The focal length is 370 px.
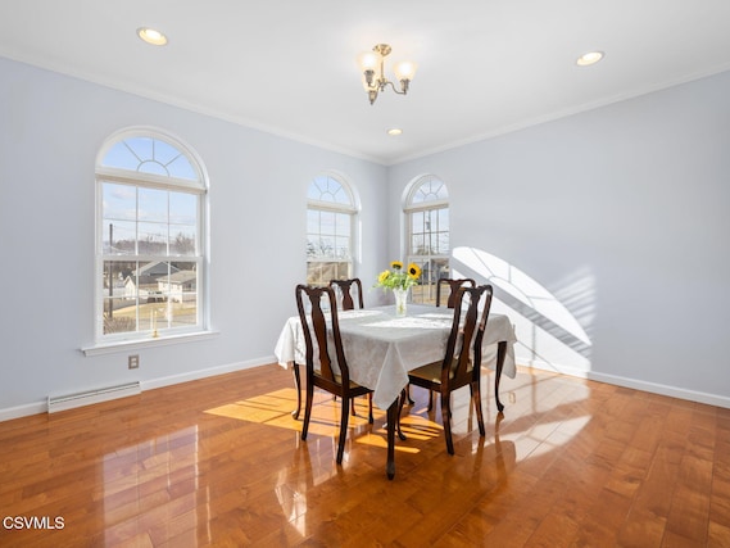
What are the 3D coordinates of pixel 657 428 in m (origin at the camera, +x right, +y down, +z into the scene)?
(2.07, 1.09, 2.63)

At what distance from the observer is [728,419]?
9.06 feet

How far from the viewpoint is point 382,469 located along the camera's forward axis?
2.12 m

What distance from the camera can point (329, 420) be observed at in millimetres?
2755

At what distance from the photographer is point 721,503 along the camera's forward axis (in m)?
1.81

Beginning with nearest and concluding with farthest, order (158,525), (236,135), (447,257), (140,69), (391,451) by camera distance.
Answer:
(158,525) < (391,451) < (140,69) < (236,135) < (447,257)

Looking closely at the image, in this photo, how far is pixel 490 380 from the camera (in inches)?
147

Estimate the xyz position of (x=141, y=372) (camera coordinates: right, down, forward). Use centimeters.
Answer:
(-204, 90, 336)

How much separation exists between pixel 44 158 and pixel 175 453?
8.23ft

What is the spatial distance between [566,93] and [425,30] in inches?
67.7

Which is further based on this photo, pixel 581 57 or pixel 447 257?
pixel 447 257

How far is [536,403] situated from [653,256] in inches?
66.6

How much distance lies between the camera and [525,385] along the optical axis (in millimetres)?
3547

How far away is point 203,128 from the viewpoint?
373 cm

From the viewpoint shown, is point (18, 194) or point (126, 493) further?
point (18, 194)

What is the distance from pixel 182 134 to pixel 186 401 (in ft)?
8.25

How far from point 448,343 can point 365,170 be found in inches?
144

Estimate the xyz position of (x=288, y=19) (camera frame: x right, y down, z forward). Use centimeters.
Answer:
(-50, -165, 240)

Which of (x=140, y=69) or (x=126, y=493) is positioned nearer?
(x=126, y=493)

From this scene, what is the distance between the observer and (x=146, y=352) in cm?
339

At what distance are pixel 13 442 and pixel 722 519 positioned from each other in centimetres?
402

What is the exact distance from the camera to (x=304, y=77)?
3.13m

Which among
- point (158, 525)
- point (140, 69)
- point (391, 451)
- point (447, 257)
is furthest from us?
point (447, 257)
